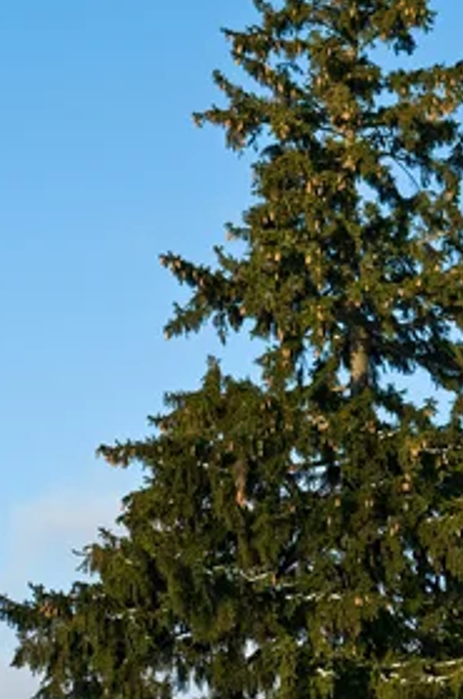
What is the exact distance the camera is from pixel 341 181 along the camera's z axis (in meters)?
24.4

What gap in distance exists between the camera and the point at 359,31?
2614 centimetres

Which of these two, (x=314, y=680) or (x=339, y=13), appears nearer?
(x=314, y=680)

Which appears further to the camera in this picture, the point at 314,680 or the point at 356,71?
the point at 356,71

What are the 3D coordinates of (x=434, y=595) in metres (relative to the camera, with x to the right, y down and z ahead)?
(2.89, 3.50, 22.29)

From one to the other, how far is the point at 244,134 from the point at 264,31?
1855 mm

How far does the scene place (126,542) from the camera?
2182cm

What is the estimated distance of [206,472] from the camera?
874 inches

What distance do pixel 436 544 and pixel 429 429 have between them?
5.62ft

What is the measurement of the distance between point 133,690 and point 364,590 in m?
3.50

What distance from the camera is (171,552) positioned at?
21298 mm

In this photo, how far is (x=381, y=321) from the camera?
24.2 m

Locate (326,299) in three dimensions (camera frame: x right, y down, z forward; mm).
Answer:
(1404, -738, 23227)

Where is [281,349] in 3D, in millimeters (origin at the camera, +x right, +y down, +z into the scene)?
(759, 1, 23876)

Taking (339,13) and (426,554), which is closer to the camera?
(426,554)

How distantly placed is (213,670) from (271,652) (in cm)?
100

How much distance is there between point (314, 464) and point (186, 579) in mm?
3104

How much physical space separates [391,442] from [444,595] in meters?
2.29

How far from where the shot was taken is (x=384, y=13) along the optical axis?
25.5m

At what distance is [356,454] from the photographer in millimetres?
22409

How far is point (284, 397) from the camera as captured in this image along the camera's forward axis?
2294 cm
